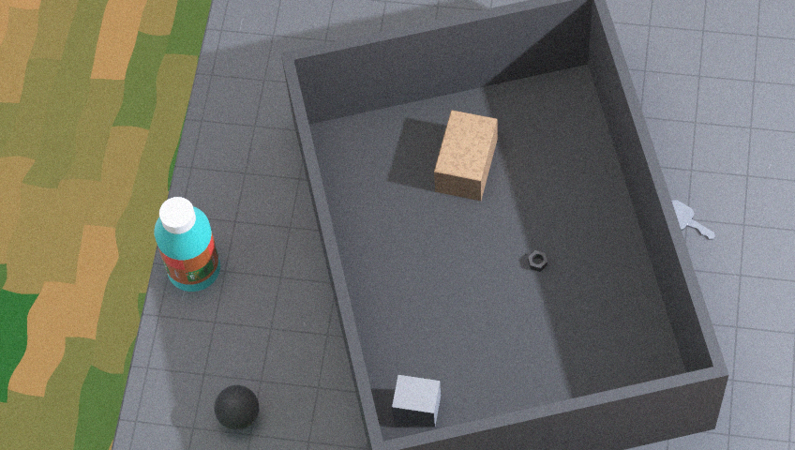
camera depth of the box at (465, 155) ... 1.81 m.
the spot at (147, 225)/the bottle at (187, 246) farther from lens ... The spot at (147, 225).
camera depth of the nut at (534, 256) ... 1.80 m.
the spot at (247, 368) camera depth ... 1.77 m.
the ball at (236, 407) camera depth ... 1.71 m.
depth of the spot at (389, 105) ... 1.89 m.
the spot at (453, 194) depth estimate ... 1.84 m.
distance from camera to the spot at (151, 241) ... 2.78 m.
